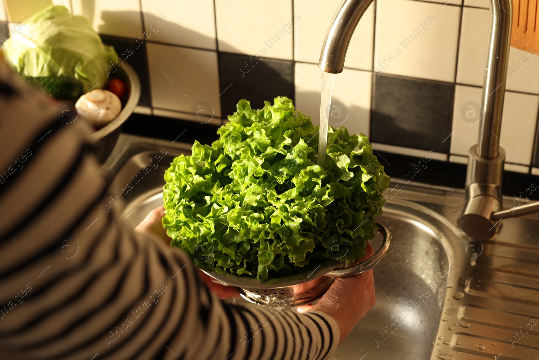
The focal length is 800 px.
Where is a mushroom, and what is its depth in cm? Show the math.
Pixel: (98, 107)
Edge pixels: (75, 106), (121, 107)
Apparent size = sqrt((121 - 75)^2 + (107 - 106)^2) = 46 px
Real size: about 6.3 cm
Distance from the camera = focal length * real size / apparent size = 800 * 6.3 / 46 = 109.6 cm
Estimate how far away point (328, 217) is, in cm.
82.5
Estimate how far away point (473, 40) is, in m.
0.99
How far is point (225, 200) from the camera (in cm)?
83.7
